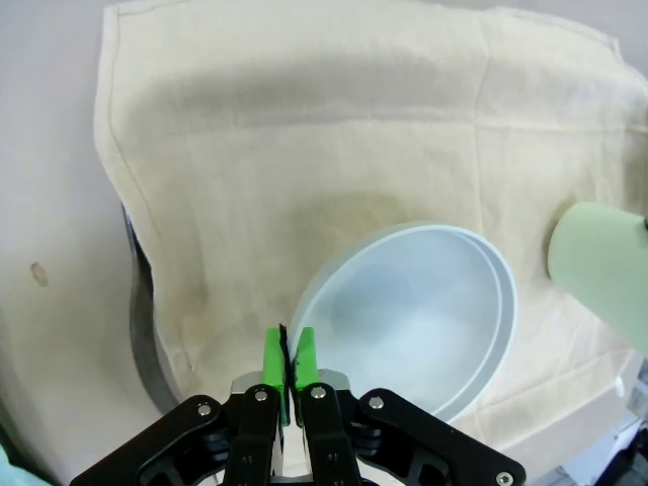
Operator: depth from camera for the surface at 566,274
In cm, please. A rough figure will do. Number only.
Robot: 20
Operator: When you look at this picture and think about how far things are from the camera, which would you say is nearer, the surface at 175,360 or the surface at 559,348?
Robot: surface at 175,360
Operator: Who's closer to the camera, the surface at 48,322 or the surface at 21,151?
Robot: surface at 21,151
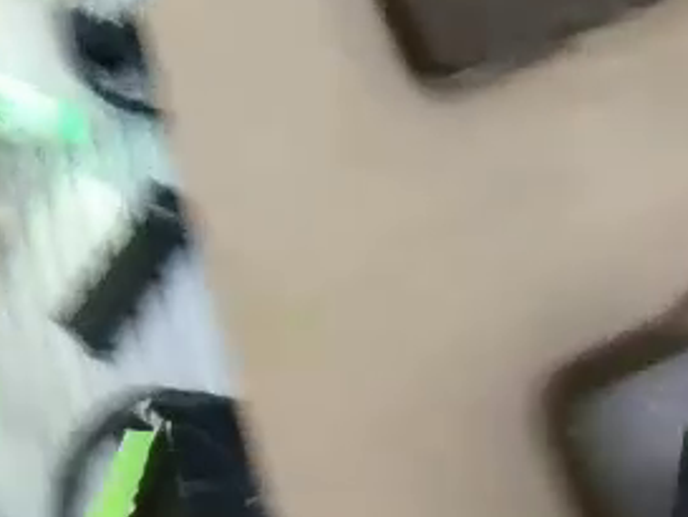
Operator: depth from camera for the surface at 187,462
In cm, please. A rough figure will do. Number only.
Robot: 68
Operator: When you look at this picture and think about how far things are from the camera, which would you say is nearer, the surface at 59,129 or the surface at 361,354?
Robot: surface at 361,354
Operator: Who's closer to the camera, the surface at 344,313 or the surface at 66,392?
Robot: surface at 344,313
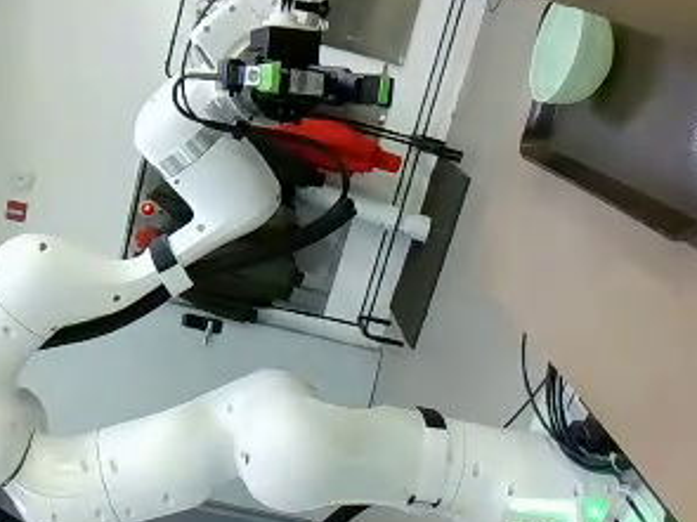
Operator: depth from camera for the surface at 204,426
In cm, please. A rough figure will do. Number only.
Robot: 87
Operator: When you look at this picture and think about how far things are from the camera, which would you say is nearer, the surface at 598,516 or the surface at 589,29?
Robot: surface at 589,29
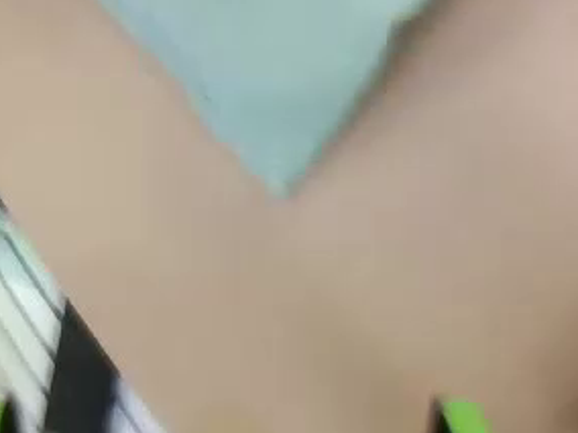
Operator: depth from camera for the surface at 308,114
In cm, please. A rough figure will do. Number only.
Robot: 32
Operator: When you look at this picture and think about how far things are from the camera, which would you say is nearer, the surface at 196,210 or the surface at 570,7?
Robot: surface at 570,7
